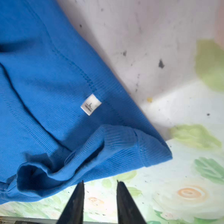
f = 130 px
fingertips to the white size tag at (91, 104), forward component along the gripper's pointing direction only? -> Approx. 0.045 meters.
